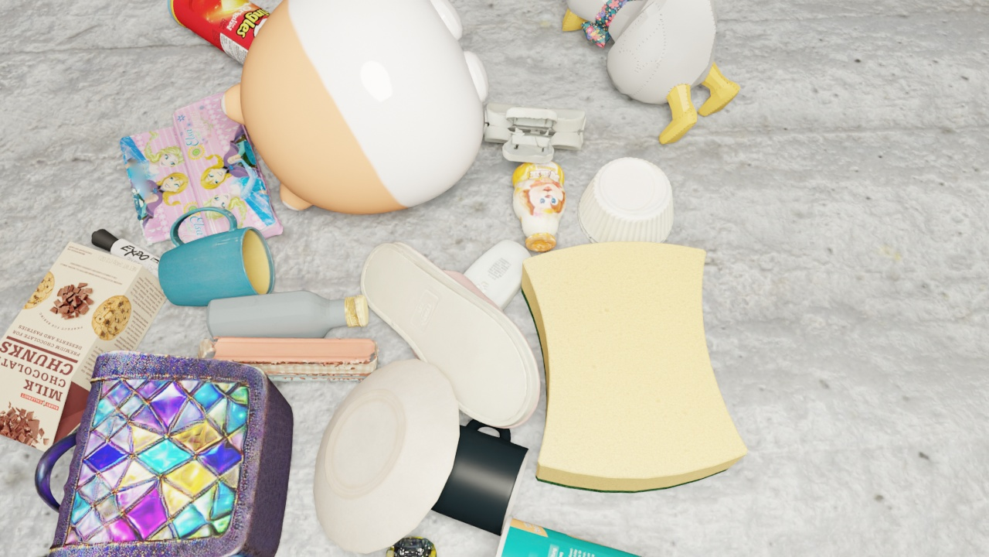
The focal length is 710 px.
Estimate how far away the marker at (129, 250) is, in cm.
83.7
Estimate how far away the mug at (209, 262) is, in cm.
79.2
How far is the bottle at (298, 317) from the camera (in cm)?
77.0
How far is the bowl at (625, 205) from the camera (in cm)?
83.3
